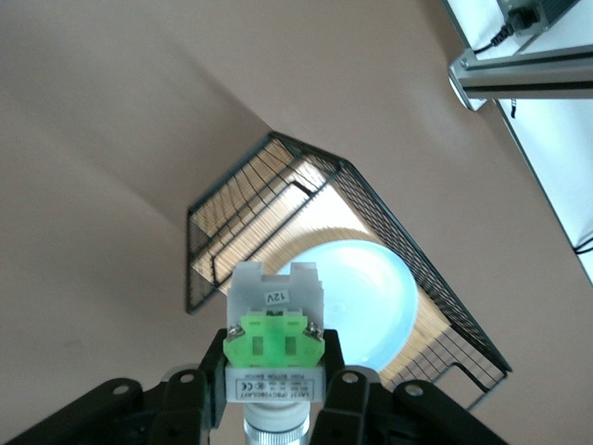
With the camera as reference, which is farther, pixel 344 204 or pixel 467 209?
pixel 467 209

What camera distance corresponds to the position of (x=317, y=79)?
0.46 meters

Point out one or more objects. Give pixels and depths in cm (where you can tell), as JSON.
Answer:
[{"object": "button", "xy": [275, 320], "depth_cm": 13.3}, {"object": "basket", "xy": [242, 195]}, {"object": "plate", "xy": [366, 297], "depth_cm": 39.3}]

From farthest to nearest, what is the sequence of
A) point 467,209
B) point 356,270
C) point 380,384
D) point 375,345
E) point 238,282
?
point 467,209 > point 375,345 > point 356,270 > point 238,282 > point 380,384

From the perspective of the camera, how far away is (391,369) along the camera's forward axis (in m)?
0.44

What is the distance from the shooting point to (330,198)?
353mm

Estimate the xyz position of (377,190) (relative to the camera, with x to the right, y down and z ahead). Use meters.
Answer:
(0.116, -0.053, 0.534)

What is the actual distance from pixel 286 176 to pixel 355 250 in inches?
4.12

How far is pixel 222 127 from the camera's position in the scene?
451 millimetres

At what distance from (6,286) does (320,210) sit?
0.41 meters

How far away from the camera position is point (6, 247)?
43.1 centimetres

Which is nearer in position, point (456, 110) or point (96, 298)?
point (96, 298)

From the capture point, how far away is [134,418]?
0.10 m

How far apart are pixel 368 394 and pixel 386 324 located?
0.32 metres

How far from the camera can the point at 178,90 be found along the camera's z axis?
425 millimetres

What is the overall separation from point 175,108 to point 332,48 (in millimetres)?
211

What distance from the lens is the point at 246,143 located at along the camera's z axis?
46.4 cm

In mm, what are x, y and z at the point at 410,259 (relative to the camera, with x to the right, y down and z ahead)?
(105, 31, 339)
